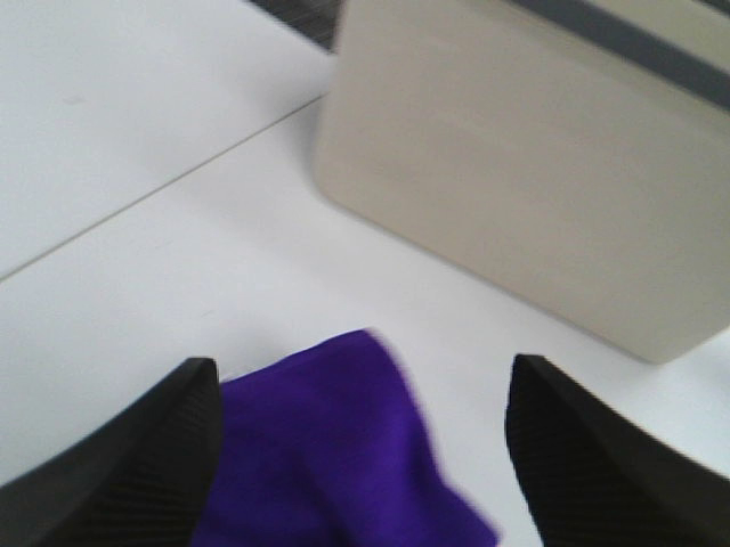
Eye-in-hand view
**the depth at the point at <623, 130>?**
It's roughly 305 mm from the lens.

**For this image, determine the depth of the point at <509, 164>.**
Around 344 mm.

**Can you tell if the point at <447, 528> is closer to the camera than the point at <160, 23>?**
yes

**Of the point at <364, 219> and the point at <29, 185>, which is a longer way from the camera?**
The more distant is the point at <364, 219>.

**Along the viewing direction, how far away is the point at <521, 128>?**
Around 325 mm.

**Not the pixel distance, the real one: how far is the point at <29, 185> from the point at <509, 164>?**
301 mm or so.

**Estimate the distance that separates the point at <160, 23> and the point at <364, 219>.**
Just about 286 mm.

**how far is the point at <521, 128> from the point at <623, 130> in real life**
That's roughly 53 mm.

